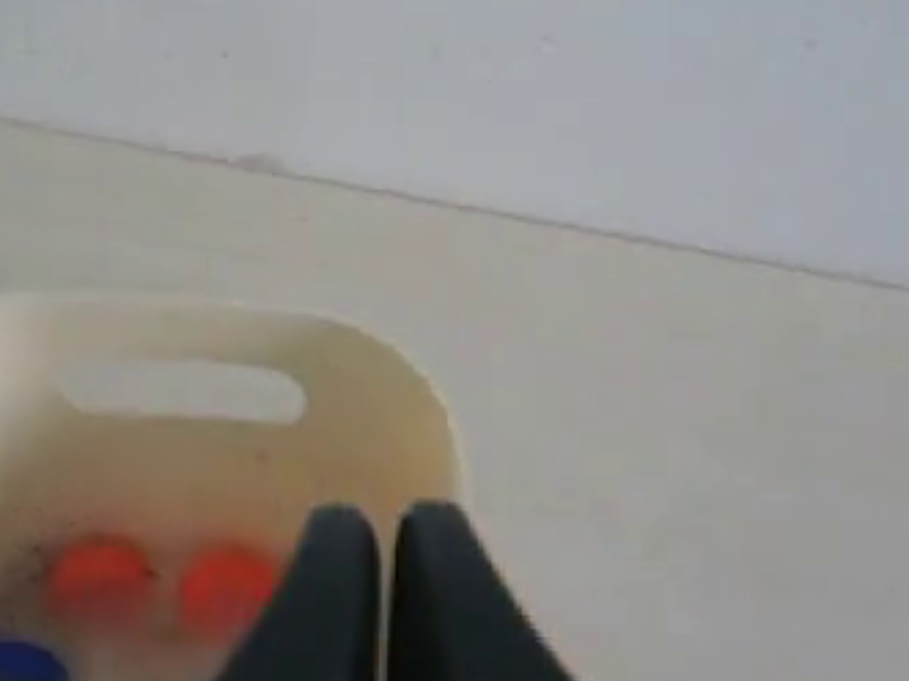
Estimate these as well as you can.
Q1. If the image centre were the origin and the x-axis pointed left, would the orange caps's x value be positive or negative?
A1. positive

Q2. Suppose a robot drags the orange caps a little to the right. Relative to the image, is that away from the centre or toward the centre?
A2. toward the centre

